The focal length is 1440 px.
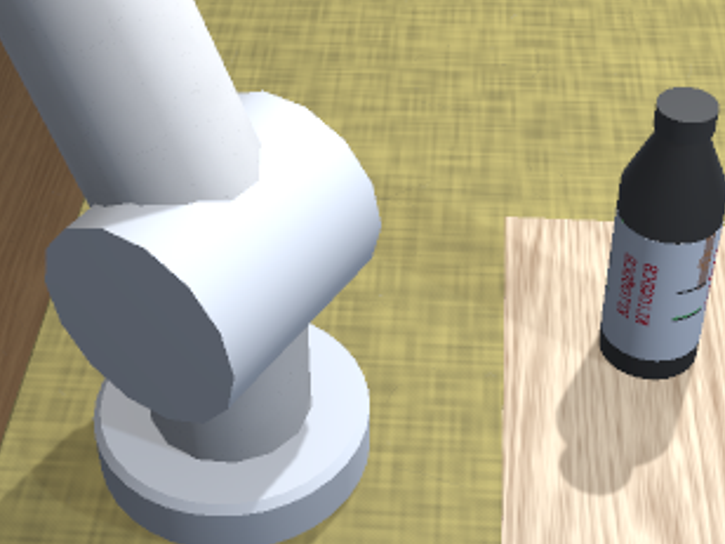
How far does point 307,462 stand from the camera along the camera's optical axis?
71.1 cm

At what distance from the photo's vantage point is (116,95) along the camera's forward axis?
1.945 feet

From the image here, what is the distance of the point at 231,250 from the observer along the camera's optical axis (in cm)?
61.2

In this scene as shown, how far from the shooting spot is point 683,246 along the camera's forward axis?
0.731 meters

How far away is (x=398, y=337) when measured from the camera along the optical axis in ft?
2.701

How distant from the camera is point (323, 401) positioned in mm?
740

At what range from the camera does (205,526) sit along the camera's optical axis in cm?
69.8

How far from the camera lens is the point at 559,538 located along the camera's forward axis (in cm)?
71.9

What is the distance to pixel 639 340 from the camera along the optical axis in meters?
0.780

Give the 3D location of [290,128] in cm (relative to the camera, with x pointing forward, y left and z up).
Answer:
(65.8, 3.3, 6.6)
